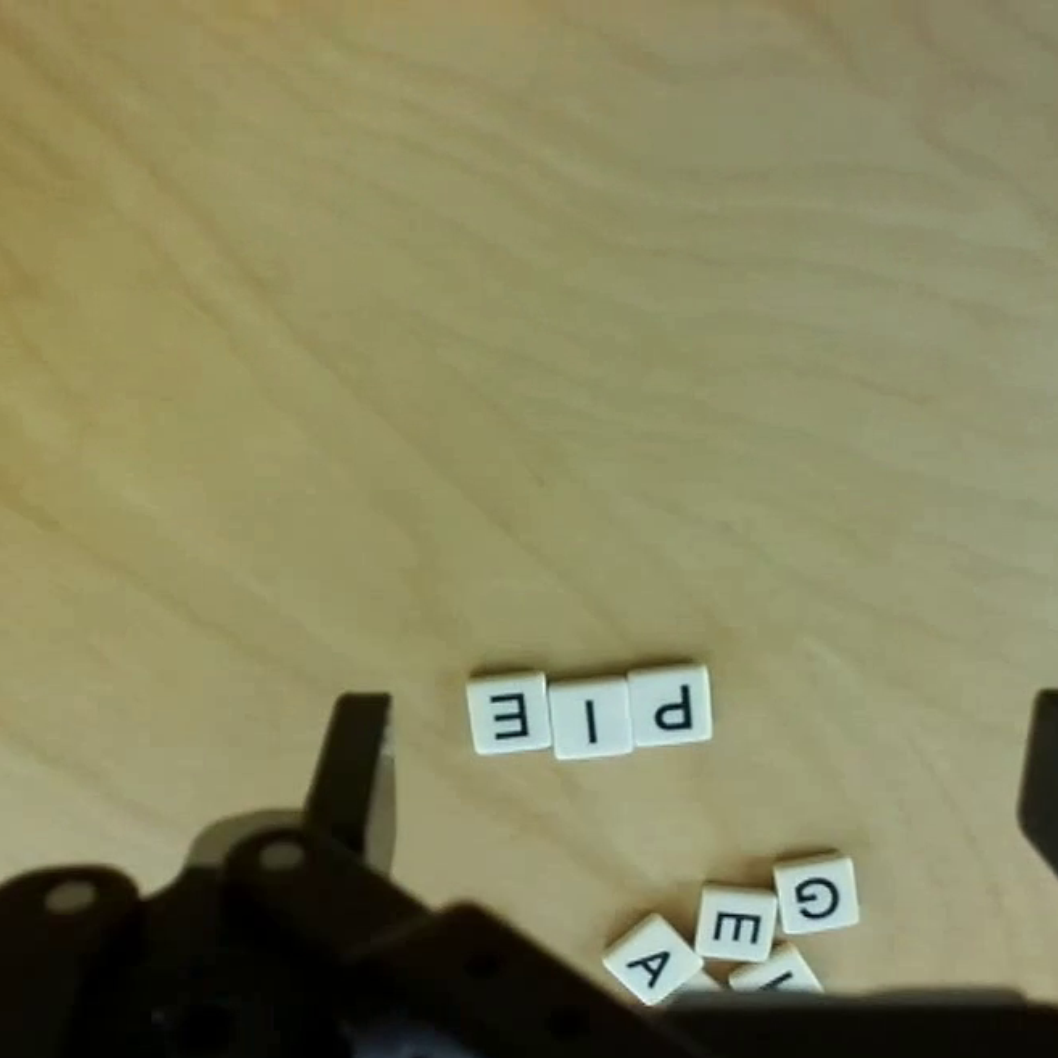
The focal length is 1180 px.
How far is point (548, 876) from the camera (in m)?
0.294
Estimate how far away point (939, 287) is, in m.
0.251
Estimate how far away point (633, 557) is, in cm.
27.0
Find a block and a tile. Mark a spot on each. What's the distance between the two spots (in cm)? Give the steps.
Block: pixel (669, 690), depth ≈ 27.5 cm
Tile: pixel (590, 702), depth ≈ 27.6 cm
Gap across the image ≈ 1.9 cm
Depth gap = 27.6 - 27.5 = 0.1 cm
Total distance = sqrt(gap across the image^2 + depth gap^2) = sqrt(1.9^2 + 0.1^2) = 1.9 cm
